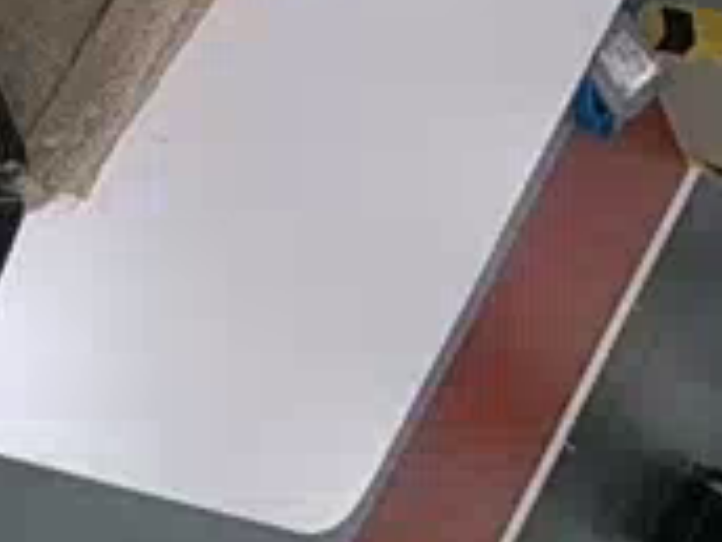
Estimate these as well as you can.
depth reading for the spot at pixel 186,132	36 cm.
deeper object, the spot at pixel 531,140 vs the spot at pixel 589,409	The spot at pixel 589,409.
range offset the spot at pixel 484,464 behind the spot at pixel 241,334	223 cm.
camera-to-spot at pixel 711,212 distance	336 cm.
